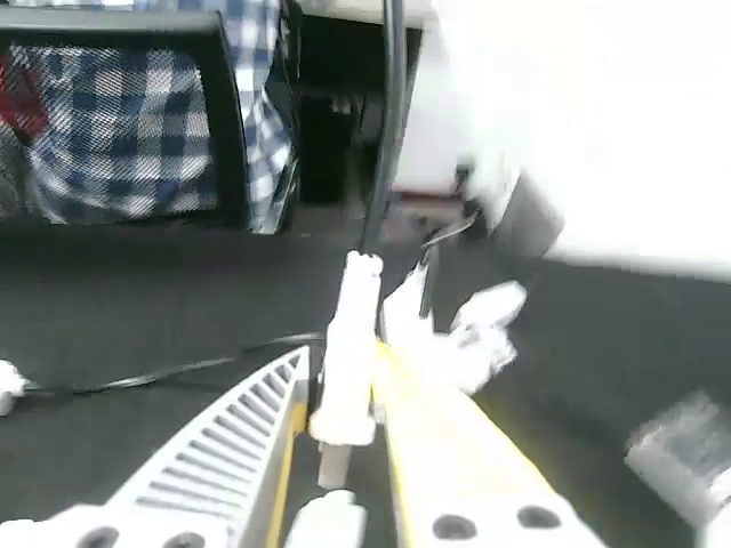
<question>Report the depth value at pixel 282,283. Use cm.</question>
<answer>Depth: 44.9 centimetres.</answer>
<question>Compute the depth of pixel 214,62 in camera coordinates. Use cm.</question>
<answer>Roughly 48.4 centimetres.</answer>
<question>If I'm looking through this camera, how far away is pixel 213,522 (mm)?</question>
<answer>Around 70 millimetres.</answer>
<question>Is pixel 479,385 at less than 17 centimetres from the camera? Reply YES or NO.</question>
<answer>NO.</answer>
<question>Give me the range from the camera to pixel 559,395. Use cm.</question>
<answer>Close to 39.4 centimetres.</answer>
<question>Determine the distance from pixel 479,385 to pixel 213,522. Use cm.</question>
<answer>33.9 centimetres or so.</answer>
